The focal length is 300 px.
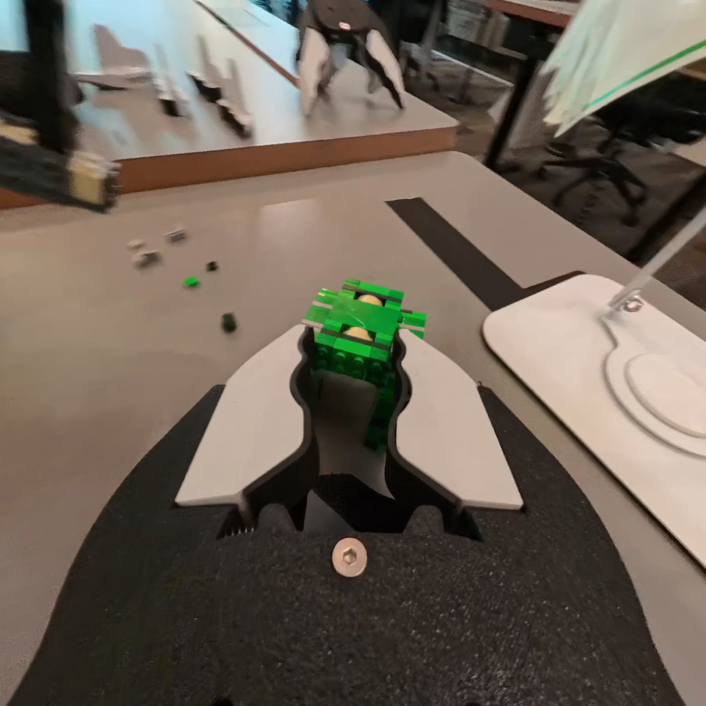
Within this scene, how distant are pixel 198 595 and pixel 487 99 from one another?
13.804 feet

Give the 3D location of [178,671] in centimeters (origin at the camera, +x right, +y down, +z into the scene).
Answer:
(-2.3, 4.1, 3.8)

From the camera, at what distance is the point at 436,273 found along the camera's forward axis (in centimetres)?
27.1

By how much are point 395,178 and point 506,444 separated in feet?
1.265

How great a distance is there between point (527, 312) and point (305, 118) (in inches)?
14.53

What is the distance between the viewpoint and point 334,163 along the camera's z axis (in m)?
0.377

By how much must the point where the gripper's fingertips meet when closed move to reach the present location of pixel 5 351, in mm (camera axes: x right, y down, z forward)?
(-223, 9, 47)

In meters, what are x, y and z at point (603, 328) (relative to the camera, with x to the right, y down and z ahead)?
(0.202, -0.020, 0.239)

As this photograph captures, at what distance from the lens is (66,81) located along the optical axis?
8.8 cm

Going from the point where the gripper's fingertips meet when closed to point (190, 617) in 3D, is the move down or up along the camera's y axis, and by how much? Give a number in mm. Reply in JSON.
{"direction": "down", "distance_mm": 48}

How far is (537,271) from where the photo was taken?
28.4cm

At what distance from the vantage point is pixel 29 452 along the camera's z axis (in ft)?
0.514

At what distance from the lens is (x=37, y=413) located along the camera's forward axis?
16.8 centimetres

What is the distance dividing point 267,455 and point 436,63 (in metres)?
5.360

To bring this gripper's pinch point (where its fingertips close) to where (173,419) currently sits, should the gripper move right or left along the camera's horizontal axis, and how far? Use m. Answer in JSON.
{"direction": "left", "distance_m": 0.105}

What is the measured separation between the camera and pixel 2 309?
209 mm

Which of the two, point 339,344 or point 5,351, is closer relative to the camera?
point 339,344

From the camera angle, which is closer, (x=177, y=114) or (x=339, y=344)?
(x=339, y=344)

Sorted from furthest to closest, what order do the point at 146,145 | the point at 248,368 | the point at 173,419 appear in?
1. the point at 146,145
2. the point at 173,419
3. the point at 248,368

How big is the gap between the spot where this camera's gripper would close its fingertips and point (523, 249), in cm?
25.6

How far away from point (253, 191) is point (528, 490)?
368 mm

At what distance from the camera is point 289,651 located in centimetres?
4.0

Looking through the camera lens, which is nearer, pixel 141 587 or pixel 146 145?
pixel 141 587

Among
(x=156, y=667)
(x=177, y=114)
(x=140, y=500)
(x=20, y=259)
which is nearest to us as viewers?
(x=156, y=667)

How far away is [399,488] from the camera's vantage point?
0.241 ft

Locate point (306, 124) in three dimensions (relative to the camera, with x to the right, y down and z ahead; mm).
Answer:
(-59, -290, 375)

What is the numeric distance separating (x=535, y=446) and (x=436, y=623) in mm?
48
